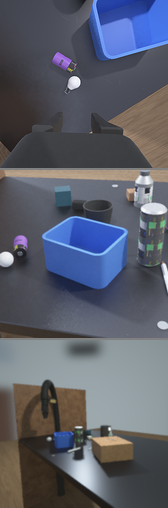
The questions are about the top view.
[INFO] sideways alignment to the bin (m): 0.15 to the right
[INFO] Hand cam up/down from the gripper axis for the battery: up
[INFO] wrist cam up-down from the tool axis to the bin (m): 0.17 up
